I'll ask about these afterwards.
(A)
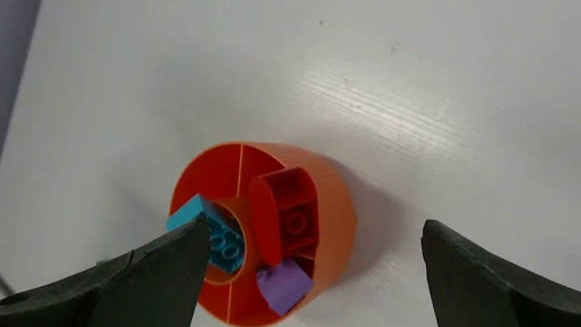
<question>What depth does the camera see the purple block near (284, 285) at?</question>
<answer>It's 271mm away.</answer>
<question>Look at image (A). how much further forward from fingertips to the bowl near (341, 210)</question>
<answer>105mm.</answer>
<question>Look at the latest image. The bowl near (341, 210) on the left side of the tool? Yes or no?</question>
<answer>No.</answer>
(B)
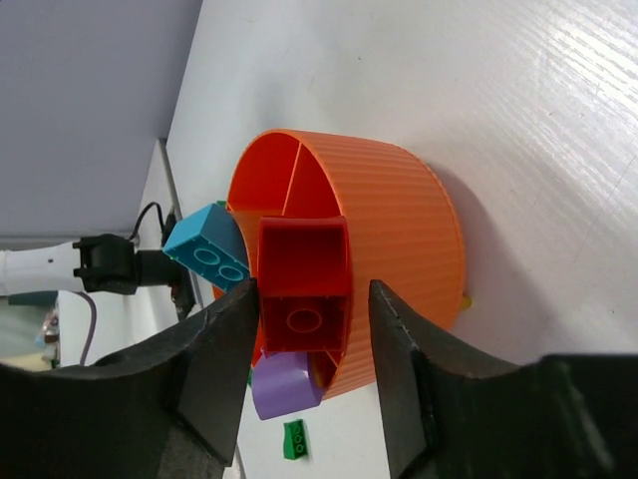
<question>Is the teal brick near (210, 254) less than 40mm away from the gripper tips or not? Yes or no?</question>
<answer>No.</answer>
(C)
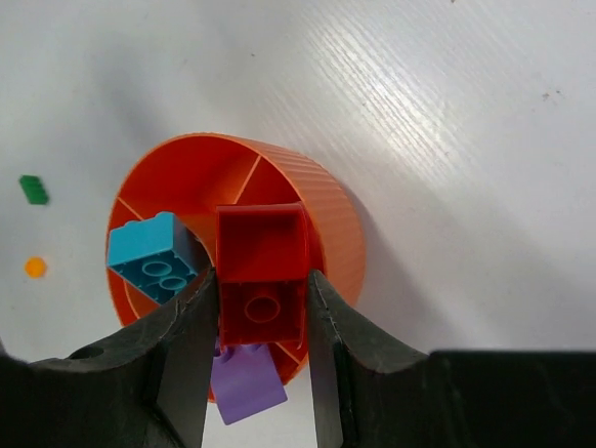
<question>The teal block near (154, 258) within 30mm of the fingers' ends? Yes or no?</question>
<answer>No.</answer>
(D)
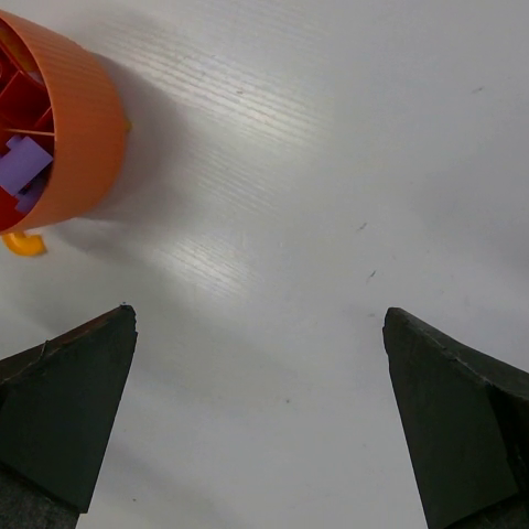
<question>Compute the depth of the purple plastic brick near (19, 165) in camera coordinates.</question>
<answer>It's about 249mm away.</answer>
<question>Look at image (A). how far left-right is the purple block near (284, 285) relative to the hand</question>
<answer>About 25mm to the left, I think.</answer>
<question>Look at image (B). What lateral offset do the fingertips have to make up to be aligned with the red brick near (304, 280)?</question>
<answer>Close to 3mm to the left.</answer>
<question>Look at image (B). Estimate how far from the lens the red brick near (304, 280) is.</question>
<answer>Roughly 144mm.</answer>
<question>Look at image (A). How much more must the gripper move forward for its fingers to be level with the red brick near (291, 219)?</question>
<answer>Close to 62mm.</answer>
